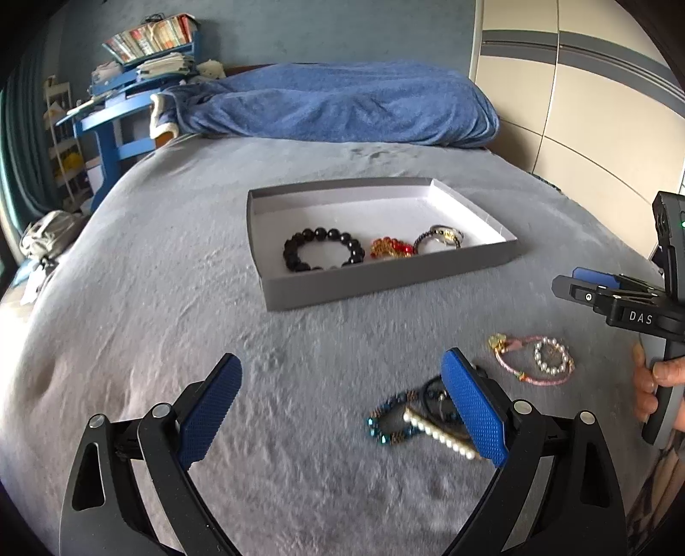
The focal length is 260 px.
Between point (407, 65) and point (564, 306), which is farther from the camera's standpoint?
point (407, 65)

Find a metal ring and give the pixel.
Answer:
(438,236)

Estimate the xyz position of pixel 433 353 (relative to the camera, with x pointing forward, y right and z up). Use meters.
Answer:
(0.186, 0.068, -0.054)

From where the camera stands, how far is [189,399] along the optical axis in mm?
71

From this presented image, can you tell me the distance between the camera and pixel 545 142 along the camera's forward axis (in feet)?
3.329

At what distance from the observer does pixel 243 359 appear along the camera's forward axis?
0.172 m

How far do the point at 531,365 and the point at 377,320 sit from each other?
0.144 metres

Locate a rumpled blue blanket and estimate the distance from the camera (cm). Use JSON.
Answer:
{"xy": [342, 107], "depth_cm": 79.2}

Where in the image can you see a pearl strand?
(422, 421)

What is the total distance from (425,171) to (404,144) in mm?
362

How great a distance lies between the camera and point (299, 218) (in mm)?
329

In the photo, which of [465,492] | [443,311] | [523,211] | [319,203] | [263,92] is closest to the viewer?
[465,492]

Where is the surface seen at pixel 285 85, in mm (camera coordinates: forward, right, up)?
(865, -240, 833)

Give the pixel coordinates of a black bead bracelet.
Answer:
[323, 250]

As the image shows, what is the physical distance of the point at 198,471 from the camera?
106 mm

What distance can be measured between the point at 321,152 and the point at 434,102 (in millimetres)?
587

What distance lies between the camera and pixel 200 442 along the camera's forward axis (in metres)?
0.064

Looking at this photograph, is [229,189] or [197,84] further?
[197,84]

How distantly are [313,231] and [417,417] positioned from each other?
23.2 cm

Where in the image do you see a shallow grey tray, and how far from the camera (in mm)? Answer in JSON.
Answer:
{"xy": [385, 280], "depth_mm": 225}

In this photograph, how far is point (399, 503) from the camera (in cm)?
10.4

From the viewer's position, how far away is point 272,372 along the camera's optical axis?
0.550 feet
